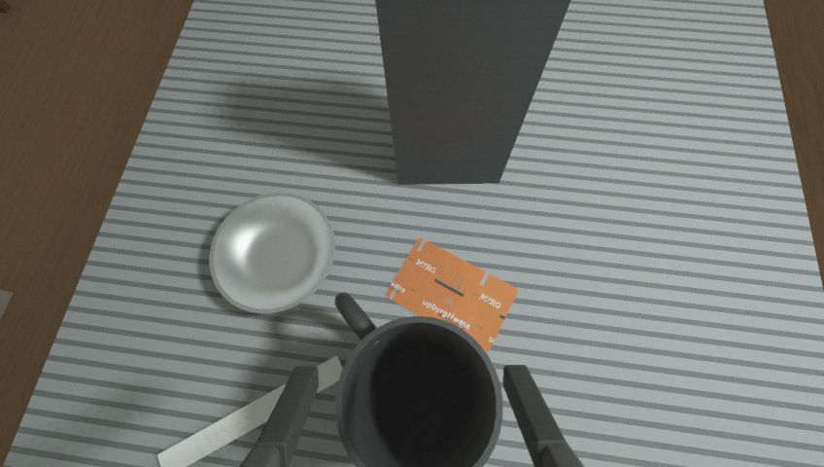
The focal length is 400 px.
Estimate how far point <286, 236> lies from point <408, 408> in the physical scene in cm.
16 cm.
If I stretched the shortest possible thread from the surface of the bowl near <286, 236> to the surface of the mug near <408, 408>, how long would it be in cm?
3 cm.
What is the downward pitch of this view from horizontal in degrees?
70 degrees.
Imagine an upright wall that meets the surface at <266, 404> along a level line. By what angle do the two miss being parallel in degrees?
90 degrees.
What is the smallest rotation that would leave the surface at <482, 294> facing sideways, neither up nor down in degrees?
90 degrees.
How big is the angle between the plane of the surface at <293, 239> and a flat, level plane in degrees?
0 degrees.
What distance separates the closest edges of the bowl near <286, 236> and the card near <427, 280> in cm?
5 cm.
